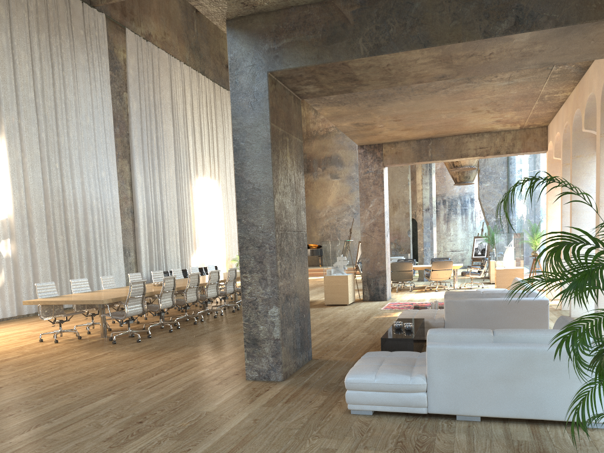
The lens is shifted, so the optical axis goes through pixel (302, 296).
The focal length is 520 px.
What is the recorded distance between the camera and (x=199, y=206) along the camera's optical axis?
21.0 metres

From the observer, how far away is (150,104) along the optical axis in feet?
58.5

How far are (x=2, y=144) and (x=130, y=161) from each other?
512 cm

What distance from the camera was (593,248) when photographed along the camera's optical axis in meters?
3.04

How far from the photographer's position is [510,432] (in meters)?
3.90

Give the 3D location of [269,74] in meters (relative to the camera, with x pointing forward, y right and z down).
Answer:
(5.38, -0.33, -2.31)

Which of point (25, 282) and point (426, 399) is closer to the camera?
point (426, 399)

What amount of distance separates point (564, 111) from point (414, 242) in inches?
670

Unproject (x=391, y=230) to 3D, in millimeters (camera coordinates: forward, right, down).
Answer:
(19597, 3401, -2505)

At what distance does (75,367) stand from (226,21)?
4619 mm

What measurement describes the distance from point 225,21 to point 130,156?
497 inches

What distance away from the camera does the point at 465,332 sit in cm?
423

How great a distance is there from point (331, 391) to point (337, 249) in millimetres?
36929

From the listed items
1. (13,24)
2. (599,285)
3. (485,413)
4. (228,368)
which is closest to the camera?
(599,285)

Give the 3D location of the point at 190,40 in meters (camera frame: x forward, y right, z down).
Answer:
(20.88, -4.48, -10.29)

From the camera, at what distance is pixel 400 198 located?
19379 mm

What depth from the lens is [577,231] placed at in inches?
353

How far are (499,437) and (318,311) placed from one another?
7.77m

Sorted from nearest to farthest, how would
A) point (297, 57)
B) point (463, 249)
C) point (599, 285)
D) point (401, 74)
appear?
point (599, 285), point (297, 57), point (401, 74), point (463, 249)

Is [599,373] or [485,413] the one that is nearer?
[599,373]

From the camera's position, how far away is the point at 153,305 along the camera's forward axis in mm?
9752

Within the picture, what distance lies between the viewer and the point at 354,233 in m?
26.8

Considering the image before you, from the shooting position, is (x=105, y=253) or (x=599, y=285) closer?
(x=599, y=285)
